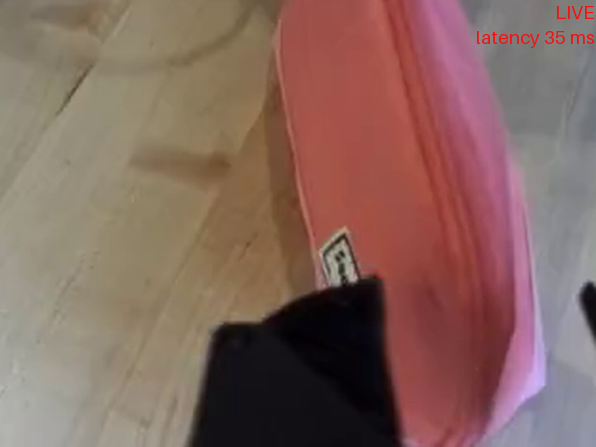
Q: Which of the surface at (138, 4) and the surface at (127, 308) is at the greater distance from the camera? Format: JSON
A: {"value": "surface at (138, 4)"}
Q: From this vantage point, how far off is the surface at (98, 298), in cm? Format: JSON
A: {"value_cm": 29.7}
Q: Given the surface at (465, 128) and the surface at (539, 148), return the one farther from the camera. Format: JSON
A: {"value": "surface at (539, 148)"}
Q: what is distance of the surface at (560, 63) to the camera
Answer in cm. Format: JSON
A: {"value_cm": 33.8}
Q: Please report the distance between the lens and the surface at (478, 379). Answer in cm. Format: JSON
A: {"value_cm": 20.1}
